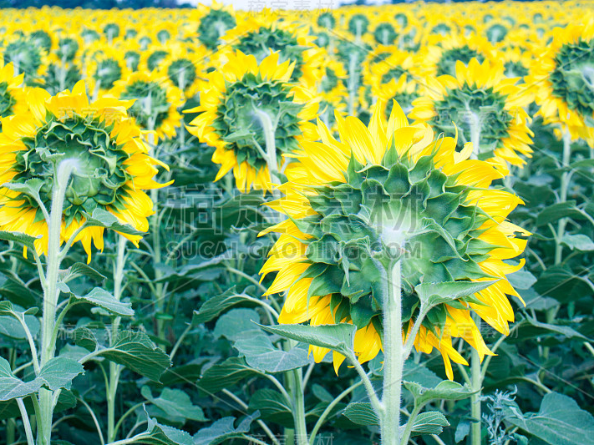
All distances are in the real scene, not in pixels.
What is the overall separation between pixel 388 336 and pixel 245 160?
129cm

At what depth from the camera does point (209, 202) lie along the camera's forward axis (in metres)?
3.03

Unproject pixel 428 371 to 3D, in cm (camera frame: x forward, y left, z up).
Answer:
(196, -46, -53)

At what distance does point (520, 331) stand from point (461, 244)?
1.27m

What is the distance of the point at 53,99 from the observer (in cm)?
147

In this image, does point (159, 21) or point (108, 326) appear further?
point (159, 21)

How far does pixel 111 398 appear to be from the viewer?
215cm

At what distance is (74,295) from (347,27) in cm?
764

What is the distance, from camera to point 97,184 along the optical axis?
154 cm

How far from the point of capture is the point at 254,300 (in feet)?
6.12

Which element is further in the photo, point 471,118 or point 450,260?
point 471,118

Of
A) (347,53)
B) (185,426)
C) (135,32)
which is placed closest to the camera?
(185,426)

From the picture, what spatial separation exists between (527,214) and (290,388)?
4.52 feet

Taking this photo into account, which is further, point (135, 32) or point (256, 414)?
point (135, 32)

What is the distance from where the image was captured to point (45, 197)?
158cm

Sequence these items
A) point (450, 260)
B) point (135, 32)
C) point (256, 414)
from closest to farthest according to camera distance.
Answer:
point (450, 260)
point (256, 414)
point (135, 32)

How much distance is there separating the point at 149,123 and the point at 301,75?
1.03 m

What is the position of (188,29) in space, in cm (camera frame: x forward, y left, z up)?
(400, 79, 140)

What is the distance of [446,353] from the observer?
1162mm

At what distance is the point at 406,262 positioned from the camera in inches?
42.5

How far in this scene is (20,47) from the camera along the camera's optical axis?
15.6 ft

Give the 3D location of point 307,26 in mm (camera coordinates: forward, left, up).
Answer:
(2776, -55, 988)

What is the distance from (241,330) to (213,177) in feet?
4.01
